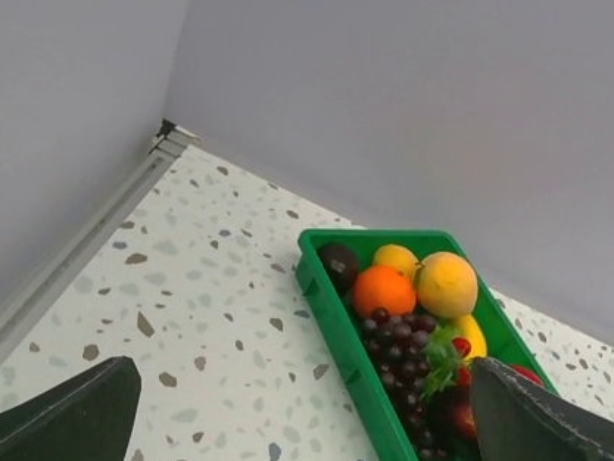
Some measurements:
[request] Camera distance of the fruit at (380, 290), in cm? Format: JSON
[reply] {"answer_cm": 65.2}
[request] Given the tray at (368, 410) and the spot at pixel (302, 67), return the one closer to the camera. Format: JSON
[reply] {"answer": "tray at (368, 410)"}
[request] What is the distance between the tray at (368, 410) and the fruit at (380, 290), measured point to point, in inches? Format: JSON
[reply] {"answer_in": 5.5}
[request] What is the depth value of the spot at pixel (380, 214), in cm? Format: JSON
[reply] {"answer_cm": 86.6}
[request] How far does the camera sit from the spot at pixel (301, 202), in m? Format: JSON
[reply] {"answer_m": 0.834}
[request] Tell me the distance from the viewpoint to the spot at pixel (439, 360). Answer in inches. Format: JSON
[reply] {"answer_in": 23.4}
